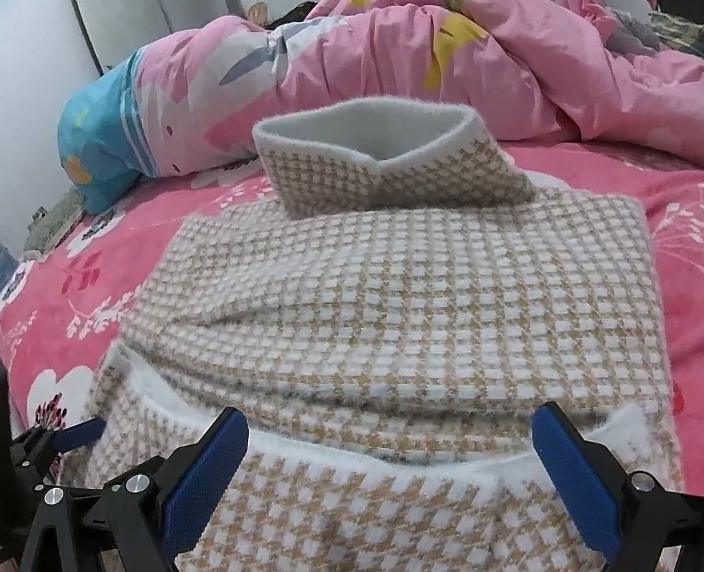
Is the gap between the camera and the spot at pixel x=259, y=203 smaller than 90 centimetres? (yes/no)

yes

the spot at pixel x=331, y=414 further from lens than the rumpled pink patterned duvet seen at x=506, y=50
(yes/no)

no

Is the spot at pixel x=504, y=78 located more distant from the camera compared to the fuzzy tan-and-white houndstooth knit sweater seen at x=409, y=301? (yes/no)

yes

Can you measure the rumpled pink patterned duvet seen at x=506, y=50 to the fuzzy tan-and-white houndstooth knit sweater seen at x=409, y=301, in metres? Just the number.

0.37

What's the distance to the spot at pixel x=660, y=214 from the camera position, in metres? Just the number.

0.22

